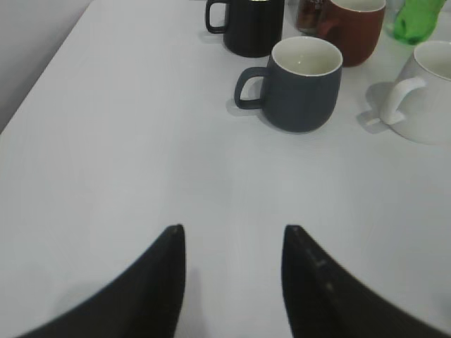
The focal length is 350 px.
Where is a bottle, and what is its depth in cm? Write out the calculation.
Location: (416, 22)
Endpoints: (400, 11), (435, 25)
Size in pixels = √((435 − 400)² + (25 − 11)²) = 38 px
Real size ≈ 5.8 cm
Distance from the camera = focal length × real size / size in pixels = 350 × 5.8 / 38 = 53.4 cm
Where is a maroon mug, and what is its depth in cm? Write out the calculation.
Location: (349, 24)
Endpoints: (317, 33), (379, 33)
Size in pixels = 379 − 317 = 62 px
Real size ≈ 8.9 cm
Distance from the camera = focal length × real size / size in pixels = 350 × 8.9 / 62 = 50.2 cm
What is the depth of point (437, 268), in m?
0.305
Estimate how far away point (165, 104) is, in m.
0.447
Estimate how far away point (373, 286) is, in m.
0.293
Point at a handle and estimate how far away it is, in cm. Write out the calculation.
Location: (390, 115)
Endpoints: (386, 123), (415, 76)
Size in pixels = √((415 − 386)² + (123 − 76)²) = 55 px
Real size ≈ 5.9 cm
Distance from the camera = focal length × real size / size in pixels = 350 × 5.9 / 55 = 37.5 cm
